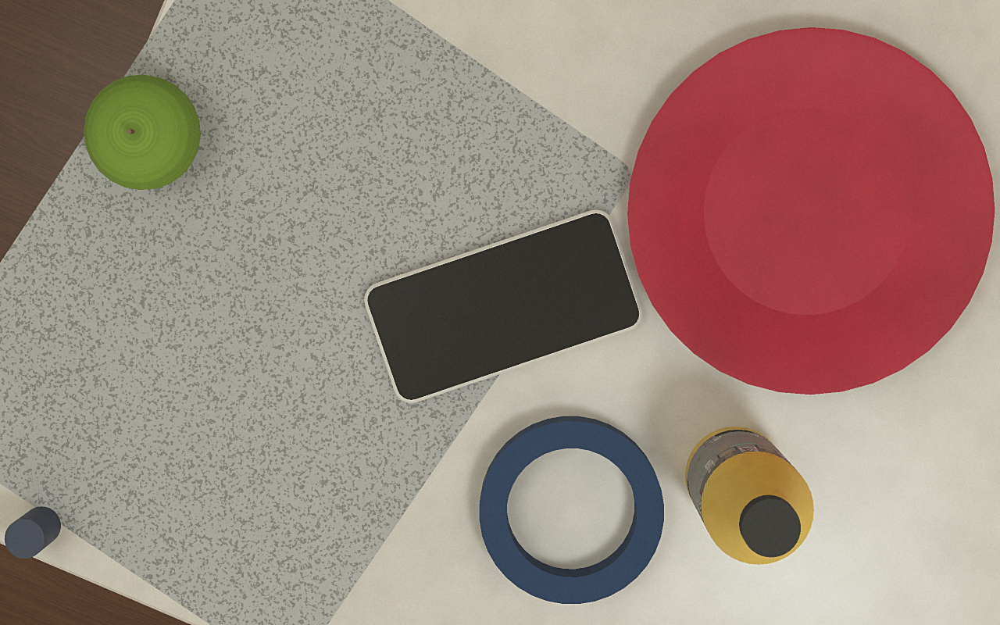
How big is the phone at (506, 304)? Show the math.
Actual size: about 15.3 cm
Edge pixels: (380, 347), (626, 264)
Size in the image = sqrt((626 - 380)^2 + (347 - 264)^2) = 260 px
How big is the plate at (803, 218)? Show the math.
Actual size: about 21.1 cm
Edge pixels: (681, 341), (941, 81)
Size in the image = sqrt((941 - 681)^2 + (341 - 81)^2) = 368 px
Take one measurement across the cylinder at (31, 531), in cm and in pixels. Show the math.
Actual size: about 2.2 cm
Edge pixels: (21, 517), (44, 547)
Size in the image = sqrt((44 - 21)^2 + (547 - 517)^2) = 38 px
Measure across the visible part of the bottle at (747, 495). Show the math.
Actual size: about 5.6 cm
Edge pixels: (708, 530), (787, 460)
Size in the image = sqrt((787 - 708)^2 + (530 - 460)^2) = 106 px
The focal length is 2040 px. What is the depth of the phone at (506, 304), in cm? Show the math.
Distance from the camera = focal length * actual size / size in the image = 2040 * 15.3 / 260 = 120.0 cm
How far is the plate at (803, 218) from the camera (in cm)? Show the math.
Distance from the camera = focal length * actual size / size in the image = 2040 * 21.1 / 368 = 117.0 cm
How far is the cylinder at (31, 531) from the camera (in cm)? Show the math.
Distance from the camera = focal length * actual size / size in the image = 2040 * 2.2 / 38 = 118.1 cm
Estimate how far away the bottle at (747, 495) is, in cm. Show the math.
Distance from the camera = focal length * actual size / size in the image = 2040 * 5.6 / 106 = 107.8 cm
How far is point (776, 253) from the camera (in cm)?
119.5
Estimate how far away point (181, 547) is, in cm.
121.5
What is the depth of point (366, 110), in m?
1.195
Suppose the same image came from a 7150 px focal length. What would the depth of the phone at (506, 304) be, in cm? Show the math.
Distance from the camera = focal length * actual size / size in the image = 7150 * 15.3 / 260 = 420.8 cm
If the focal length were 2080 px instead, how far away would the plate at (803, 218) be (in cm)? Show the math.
Distance from the camera = focal length * actual size / size in the image = 2080 * 21.1 / 368 = 119.3 cm
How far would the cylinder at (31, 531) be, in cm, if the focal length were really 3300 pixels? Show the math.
Distance from the camera = focal length * actual size / size in the image = 3300 * 2.2 / 38 = 191.1 cm
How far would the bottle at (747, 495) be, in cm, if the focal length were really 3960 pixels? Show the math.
Distance from the camera = focal length * actual size / size in the image = 3960 * 5.6 / 106 = 209.2 cm
